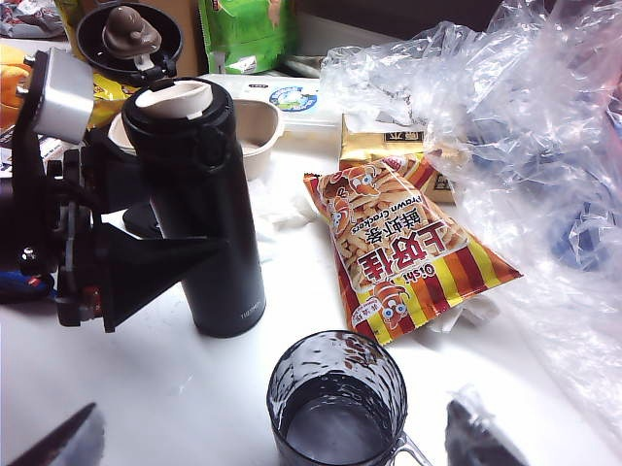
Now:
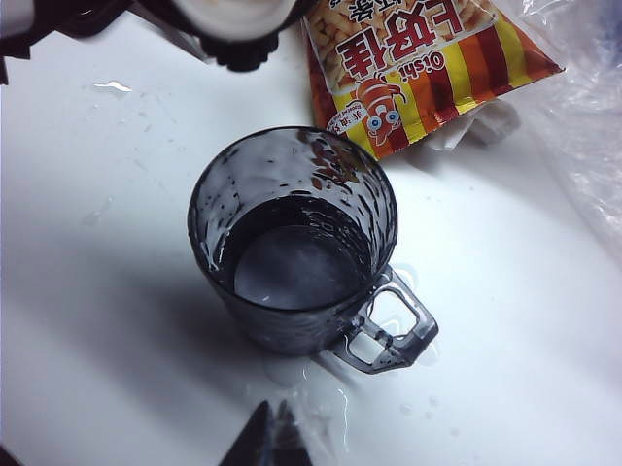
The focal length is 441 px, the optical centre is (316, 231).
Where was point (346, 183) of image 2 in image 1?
[370, 365]
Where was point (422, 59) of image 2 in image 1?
[418, 269]
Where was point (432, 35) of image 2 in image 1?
[424, 253]
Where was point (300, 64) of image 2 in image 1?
[331, 265]
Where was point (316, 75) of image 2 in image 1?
[343, 277]
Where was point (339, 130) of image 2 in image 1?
[362, 318]
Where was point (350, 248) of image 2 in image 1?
[375, 415]
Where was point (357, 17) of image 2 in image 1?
[371, 241]
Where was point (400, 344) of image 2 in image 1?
out of view
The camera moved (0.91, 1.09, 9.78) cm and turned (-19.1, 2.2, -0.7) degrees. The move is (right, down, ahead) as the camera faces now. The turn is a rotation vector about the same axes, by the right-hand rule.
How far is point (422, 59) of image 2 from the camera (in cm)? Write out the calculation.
Match in image 1: (418, 269)
Lens distortion: small
With the camera's turn undone = (418, 269) rotated by (19.1, -2.2, 0.7) degrees = (403, 121)
Disparity in y = 121 − 59 = 62 px
Pixels from centre = 121 − 231 = -110 px
Depth = (focal length × move down − pixels from centre × move ahead) ÷ disparity = (441 × 1.09 − (-110) × 9.78) ÷ 62 = (480.69 − (-1075.8)) ÷ 62 = 1556.49 ÷ 62 = 25.1 cm
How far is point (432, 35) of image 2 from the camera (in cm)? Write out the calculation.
Match in image 1: (424, 253)
Lens distortion: small
With the camera's turn undone = (424, 253) rotated by (19.1, -2.2, 0.7) degrees = (411, 104)
Disparity in y = 104 − 35 = 69 px
Pixels from centre = 104 − 231 = -127 px
Depth = (focal length × move down − pixels from centre × move ahead) ÷ disparity = (441 × 1.09 − (-127) × 9.78) ÷ 69 = (480.69 − (-1242.06)) ÷ 69 = 1722.75 ÷ 69 = 25.0 cm
